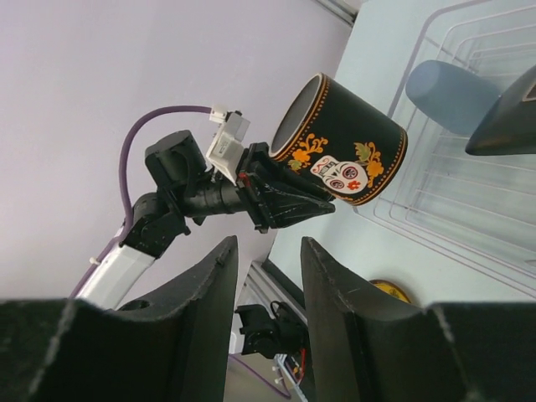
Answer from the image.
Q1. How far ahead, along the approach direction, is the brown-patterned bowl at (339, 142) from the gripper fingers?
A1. Around 161 millimeters

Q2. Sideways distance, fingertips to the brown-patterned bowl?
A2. Right: 66 millimeters

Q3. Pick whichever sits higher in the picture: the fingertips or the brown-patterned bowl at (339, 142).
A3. The brown-patterned bowl at (339, 142)

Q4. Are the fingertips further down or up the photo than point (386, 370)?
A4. Up

